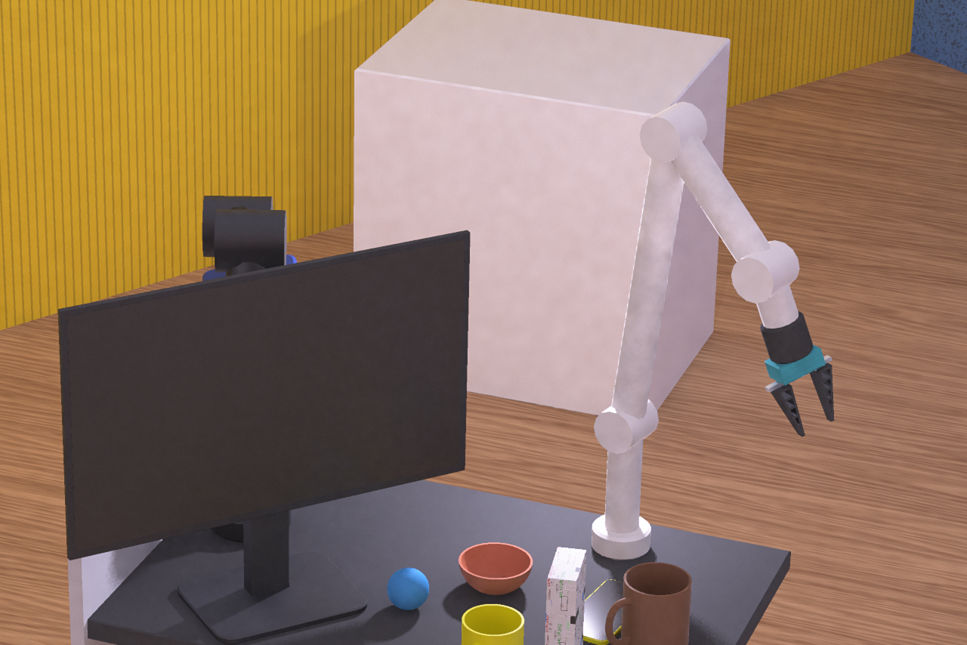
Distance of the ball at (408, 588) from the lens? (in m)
4.32 metres.
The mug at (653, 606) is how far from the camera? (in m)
4.20 metres.
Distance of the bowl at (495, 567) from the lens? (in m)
4.44 metres.
